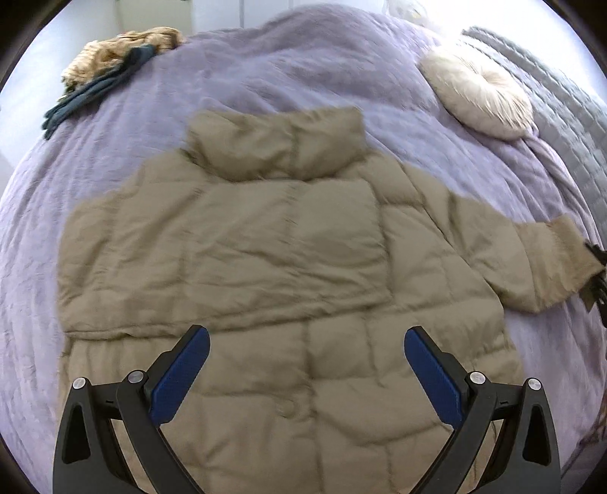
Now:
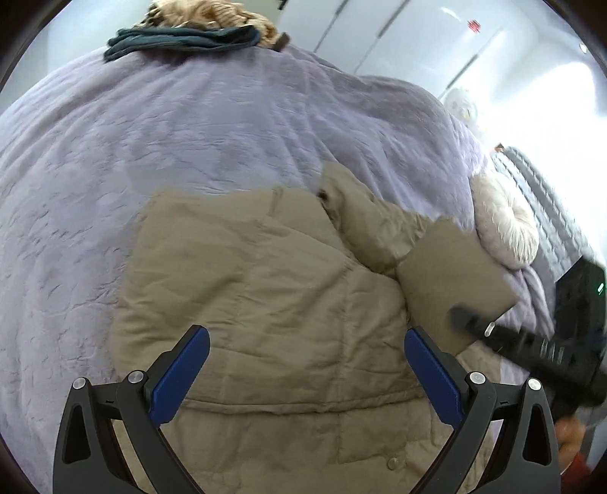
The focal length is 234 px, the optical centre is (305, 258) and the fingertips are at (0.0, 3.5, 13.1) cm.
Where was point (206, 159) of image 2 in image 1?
[113, 169]
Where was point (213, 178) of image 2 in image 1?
[117, 180]
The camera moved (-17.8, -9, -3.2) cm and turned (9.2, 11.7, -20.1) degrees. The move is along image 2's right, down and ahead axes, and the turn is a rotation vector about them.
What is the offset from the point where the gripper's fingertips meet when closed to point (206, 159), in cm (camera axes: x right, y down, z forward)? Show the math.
Match in image 1: (113, 169)
Lens distortion: too large to triangulate
Estimated depth ~ 26.8 cm
Right of the camera ~ -13.0 cm
Down from the camera ~ -13.0 cm
From the fingertips = (right, down, depth) - fingertips = (-13.0, -13.0, 26.8) - (0.0, 3.5, 13.1) = (-13.0, -16.5, 13.7) cm
Between the fingers? no
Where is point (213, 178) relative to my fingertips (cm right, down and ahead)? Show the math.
Match in image 1: (117, 180)
Lens distortion: too large to triangulate
Estimated depth ~ 26.0 cm
Right of the camera ~ -11.3 cm
Down from the camera ~ -9.8 cm
From the fingertips = (right, down, depth) - fingertips = (-11.3, -9.8, 26.0) - (0.0, 3.5, 13.1) = (-11.3, -13.3, 12.9) cm
Between the fingers? no
